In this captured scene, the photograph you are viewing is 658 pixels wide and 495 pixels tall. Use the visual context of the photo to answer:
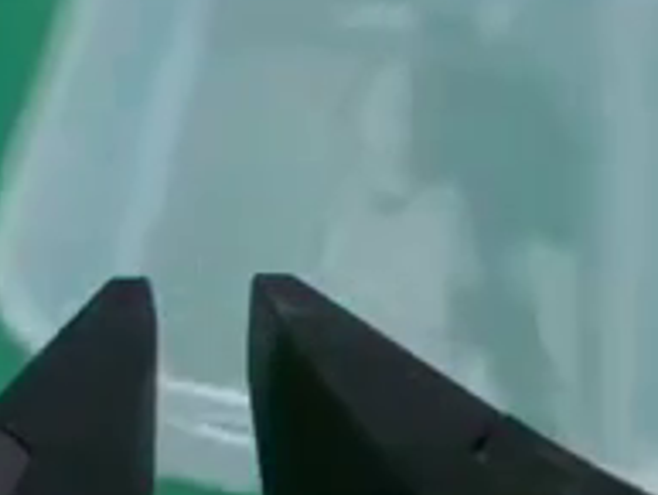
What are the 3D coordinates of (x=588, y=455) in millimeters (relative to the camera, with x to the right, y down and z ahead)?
(55, 45, 267)

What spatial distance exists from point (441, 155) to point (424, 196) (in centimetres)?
1.3

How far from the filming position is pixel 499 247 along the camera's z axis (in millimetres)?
289

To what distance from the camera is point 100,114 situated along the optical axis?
0.261 m

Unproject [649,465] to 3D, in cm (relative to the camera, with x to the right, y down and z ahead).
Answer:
(6.7, 4.7, 26.6)

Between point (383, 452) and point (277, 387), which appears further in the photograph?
point (277, 387)

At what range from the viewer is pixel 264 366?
98mm

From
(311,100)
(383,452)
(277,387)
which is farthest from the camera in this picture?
(311,100)

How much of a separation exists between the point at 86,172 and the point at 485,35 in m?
0.125

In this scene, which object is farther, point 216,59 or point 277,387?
point 216,59

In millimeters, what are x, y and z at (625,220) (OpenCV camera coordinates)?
(71, -8, 294)

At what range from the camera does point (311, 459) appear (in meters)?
0.087

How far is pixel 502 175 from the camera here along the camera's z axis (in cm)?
29.8

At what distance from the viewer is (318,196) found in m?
0.291

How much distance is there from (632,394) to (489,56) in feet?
0.319

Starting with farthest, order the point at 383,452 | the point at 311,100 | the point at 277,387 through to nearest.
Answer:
the point at 311,100
the point at 277,387
the point at 383,452

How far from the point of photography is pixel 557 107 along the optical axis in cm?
30.9

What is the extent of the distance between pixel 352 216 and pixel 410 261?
0.018 metres

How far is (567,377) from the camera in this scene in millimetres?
275

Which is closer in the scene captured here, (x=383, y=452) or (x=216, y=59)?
(x=383, y=452)

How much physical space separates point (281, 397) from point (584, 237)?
20.9cm

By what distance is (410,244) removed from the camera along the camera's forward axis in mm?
287

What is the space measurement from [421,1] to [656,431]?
13.0 cm
